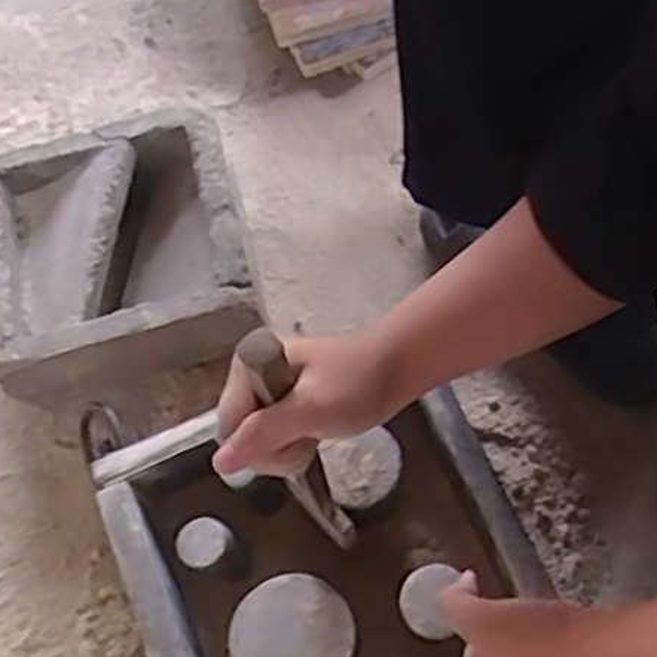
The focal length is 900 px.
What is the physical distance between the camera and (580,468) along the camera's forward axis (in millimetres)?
696

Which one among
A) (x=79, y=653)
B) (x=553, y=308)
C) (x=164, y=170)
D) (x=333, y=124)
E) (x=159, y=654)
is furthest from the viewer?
(x=333, y=124)

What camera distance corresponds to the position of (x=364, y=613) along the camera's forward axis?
60.9 cm

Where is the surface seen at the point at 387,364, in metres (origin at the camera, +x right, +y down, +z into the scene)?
(0.029, 0.018, 0.442)

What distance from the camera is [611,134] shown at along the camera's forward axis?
0.435 m

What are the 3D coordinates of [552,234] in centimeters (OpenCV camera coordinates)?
(11.4, -4.8, 44.9)

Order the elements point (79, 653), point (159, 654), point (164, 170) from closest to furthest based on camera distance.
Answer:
point (159, 654)
point (79, 653)
point (164, 170)

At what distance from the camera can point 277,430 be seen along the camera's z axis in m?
0.424

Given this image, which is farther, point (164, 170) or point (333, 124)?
point (333, 124)

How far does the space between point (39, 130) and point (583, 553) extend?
0.619 m

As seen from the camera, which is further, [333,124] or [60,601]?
[333,124]

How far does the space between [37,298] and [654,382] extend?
1.578ft

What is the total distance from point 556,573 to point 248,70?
1.805 feet

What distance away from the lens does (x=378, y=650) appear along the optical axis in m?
0.603

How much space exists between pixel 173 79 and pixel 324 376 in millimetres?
544

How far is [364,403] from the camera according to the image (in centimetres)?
43.5

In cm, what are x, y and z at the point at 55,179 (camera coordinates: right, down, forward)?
(-22.0, -12.1, 74.9)

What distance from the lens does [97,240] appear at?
716mm

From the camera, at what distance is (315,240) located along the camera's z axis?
796 millimetres

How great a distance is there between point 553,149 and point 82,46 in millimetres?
593

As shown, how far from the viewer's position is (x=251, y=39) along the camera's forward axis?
896mm

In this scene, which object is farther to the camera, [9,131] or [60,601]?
[9,131]

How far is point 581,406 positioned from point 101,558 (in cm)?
39.5
